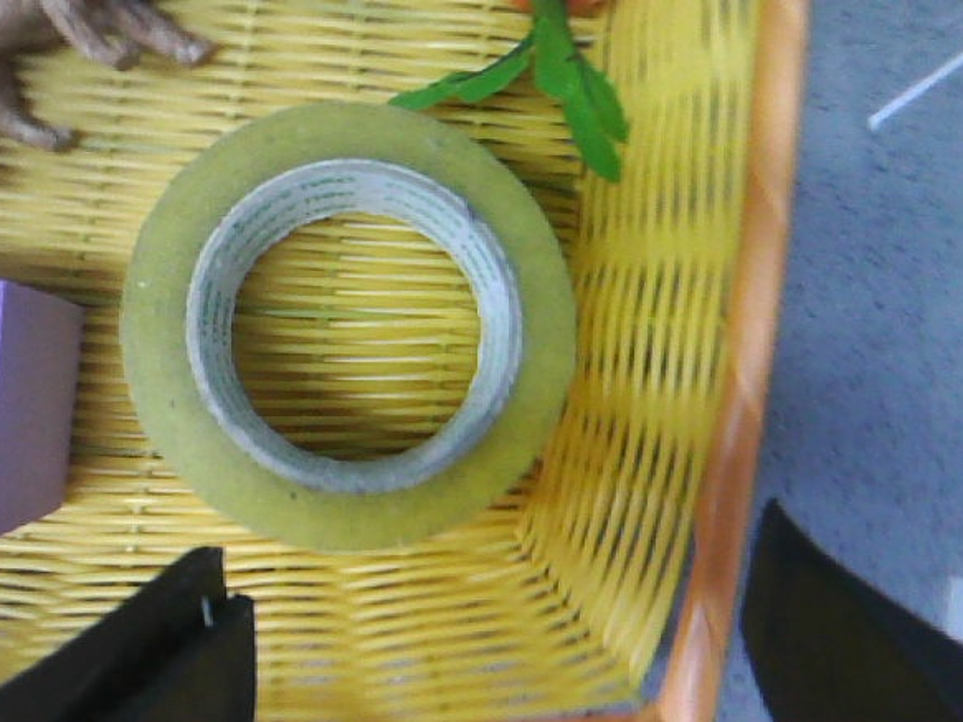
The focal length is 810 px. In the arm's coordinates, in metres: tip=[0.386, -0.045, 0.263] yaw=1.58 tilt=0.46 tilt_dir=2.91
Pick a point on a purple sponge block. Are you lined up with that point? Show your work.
Purple sponge block: at (17, 334)
Going straight down, the gripper lands at: (452, 536)
Error right in the image ≈ -0.103 m
Error up in the image ≈ 0.051 m
Image right, in the arm's axes = (cos(yaw), sin(yaw)) = (cos(1.58), sin(1.58)) = (-0.009, 1.000)
Image up, in the arm's axes = (-sin(yaw), cos(yaw)) = (-1.000, -0.009)
Move = error right · image right + error up · image up = -0.103 · (-0.009, 1.000) + 0.051 · (-1.000, -0.009) = (-0.050, -0.103) m
New position = tip + move = (0.386, -0.045) + (-0.050, -0.103) = (0.336, -0.148) m
Distance to move = √((-0.050)² + (-0.103)²) = 0.114 m
Lined up (within 0.02 m)? 0.114 ≥ 0.02, so no
